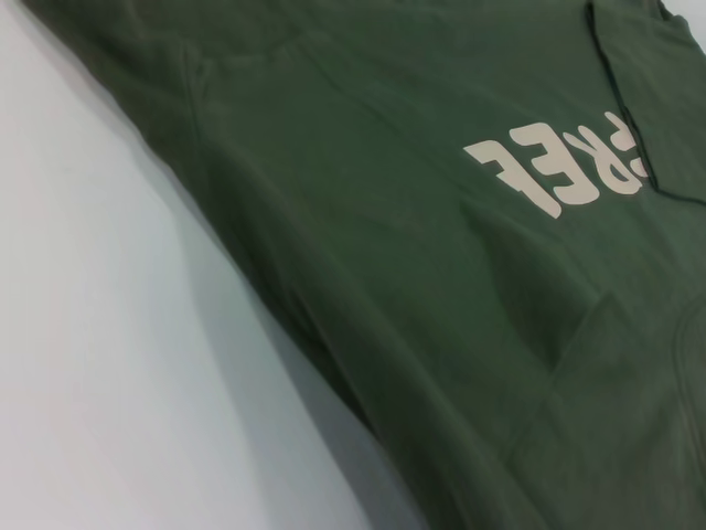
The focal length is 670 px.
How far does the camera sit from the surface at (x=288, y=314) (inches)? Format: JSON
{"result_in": 9.3}
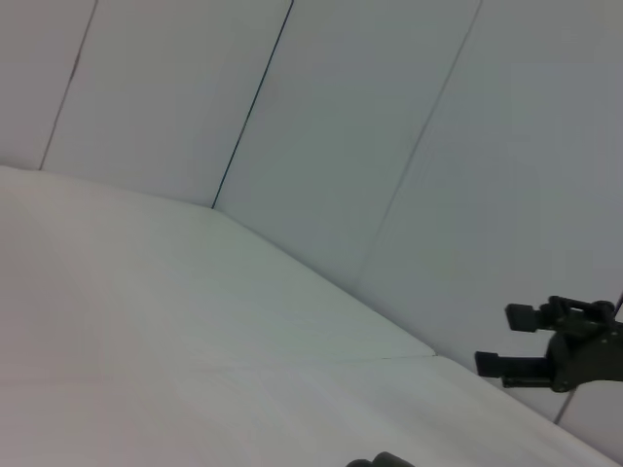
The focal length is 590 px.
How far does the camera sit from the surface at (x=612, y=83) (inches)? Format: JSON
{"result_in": 33.2}
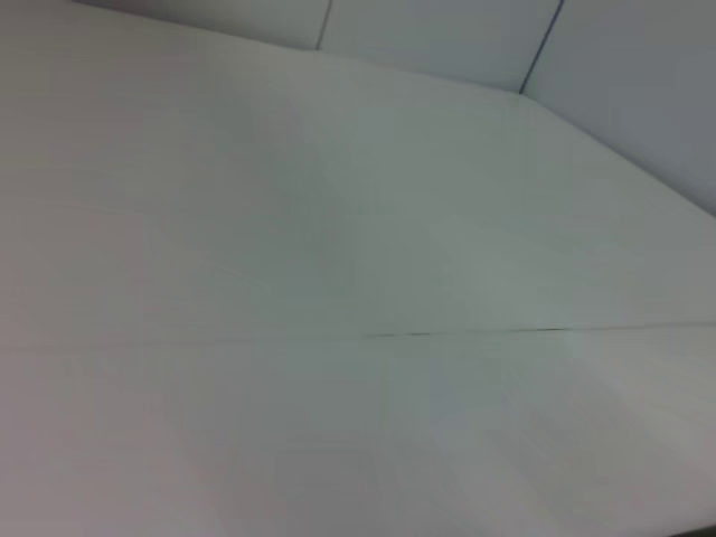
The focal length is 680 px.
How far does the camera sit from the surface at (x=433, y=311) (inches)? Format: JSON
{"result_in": 16.9}
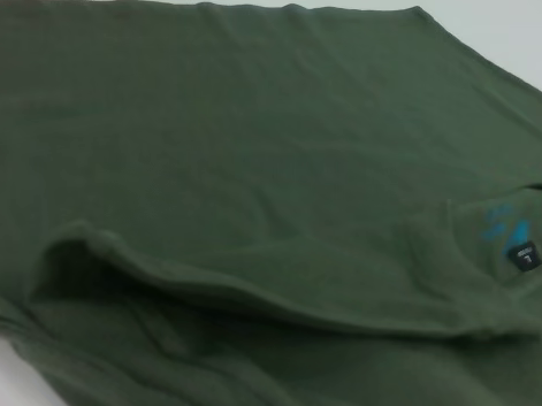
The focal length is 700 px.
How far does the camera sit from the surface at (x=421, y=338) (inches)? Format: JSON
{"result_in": 12.4}
